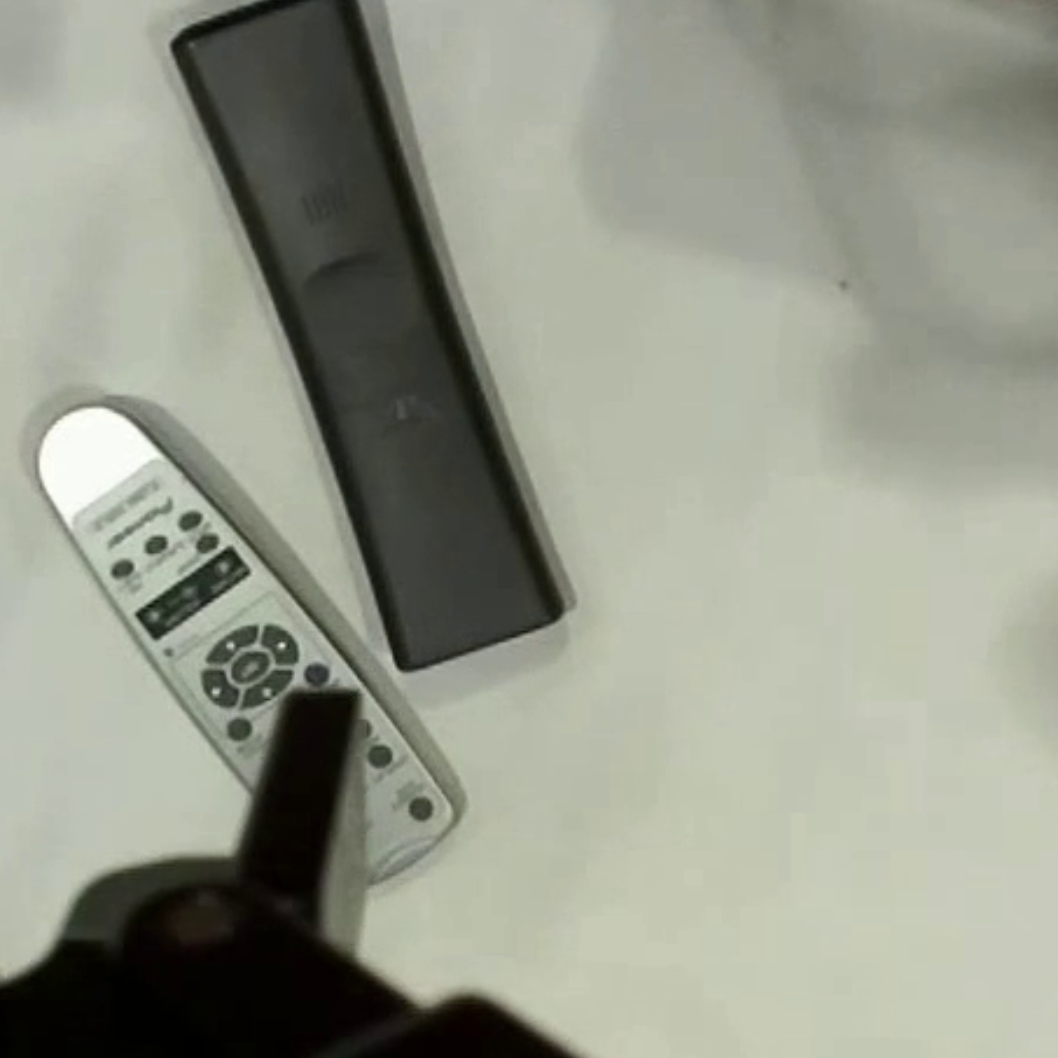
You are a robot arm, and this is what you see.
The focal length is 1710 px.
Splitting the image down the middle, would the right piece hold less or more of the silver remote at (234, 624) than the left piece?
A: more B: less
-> B
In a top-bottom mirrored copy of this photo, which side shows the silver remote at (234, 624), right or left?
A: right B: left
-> B
